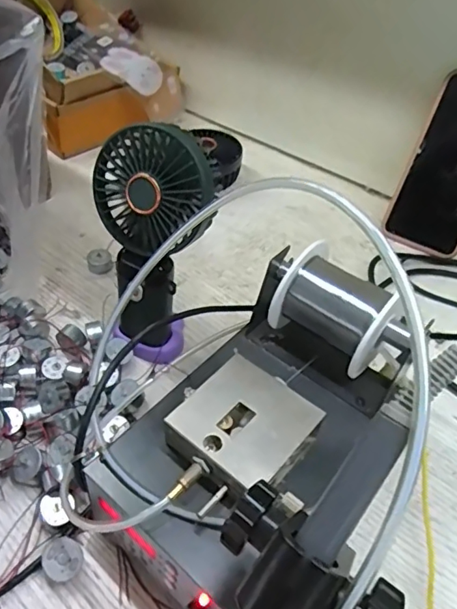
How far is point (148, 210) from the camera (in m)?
0.35
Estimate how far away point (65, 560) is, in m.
0.31
